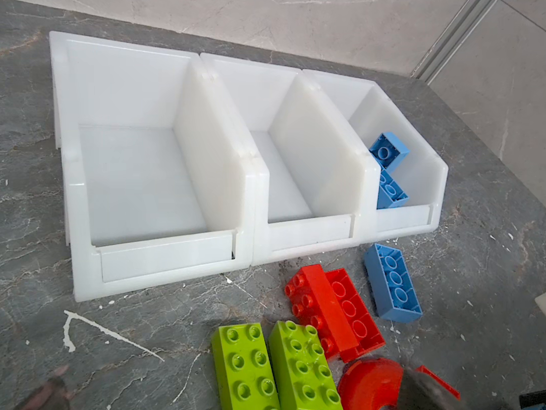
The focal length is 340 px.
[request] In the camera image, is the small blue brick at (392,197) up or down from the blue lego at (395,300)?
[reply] up
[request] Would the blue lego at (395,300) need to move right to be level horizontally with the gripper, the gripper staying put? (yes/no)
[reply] no
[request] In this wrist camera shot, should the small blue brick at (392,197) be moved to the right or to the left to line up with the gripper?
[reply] left
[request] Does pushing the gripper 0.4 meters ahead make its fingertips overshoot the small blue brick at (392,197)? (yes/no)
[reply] yes
